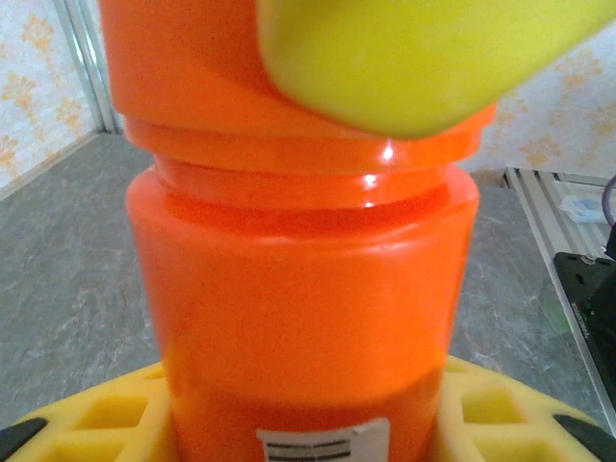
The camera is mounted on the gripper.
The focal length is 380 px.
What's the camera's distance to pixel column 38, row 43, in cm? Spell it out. Fifty-seven centimetres.
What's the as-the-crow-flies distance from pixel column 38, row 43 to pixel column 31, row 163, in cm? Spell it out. Eighteen centimetres.
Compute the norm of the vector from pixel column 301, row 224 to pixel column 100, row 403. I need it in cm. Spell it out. Five centimetres.
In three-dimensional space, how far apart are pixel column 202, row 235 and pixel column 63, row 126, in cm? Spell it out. Seventy-four centimetres.
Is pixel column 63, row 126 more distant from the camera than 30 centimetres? Yes.
